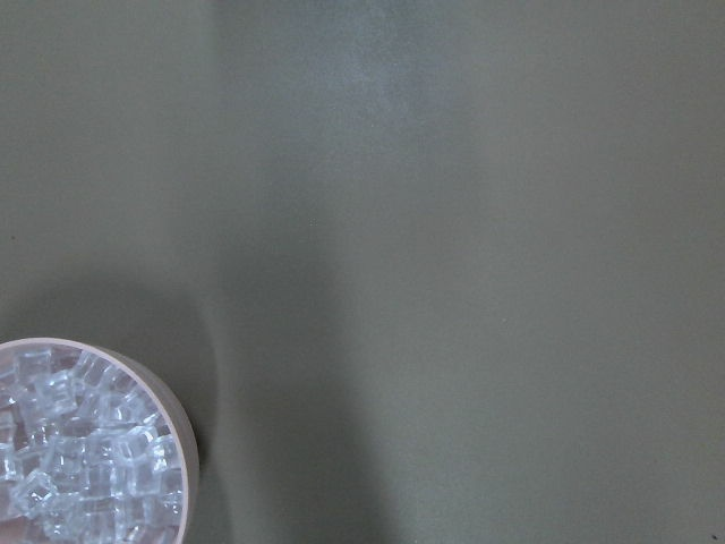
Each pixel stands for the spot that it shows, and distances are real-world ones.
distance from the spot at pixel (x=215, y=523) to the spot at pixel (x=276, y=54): 39 cm.
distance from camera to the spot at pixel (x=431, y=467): 42 cm.
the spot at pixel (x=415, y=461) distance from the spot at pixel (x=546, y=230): 21 cm.
